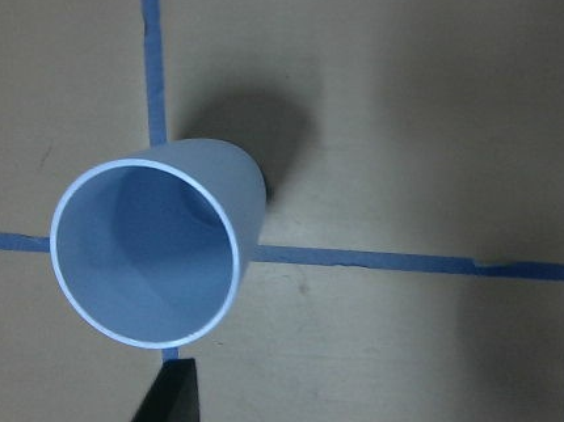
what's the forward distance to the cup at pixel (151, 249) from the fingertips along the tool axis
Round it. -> 0.10 m
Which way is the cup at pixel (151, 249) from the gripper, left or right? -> left
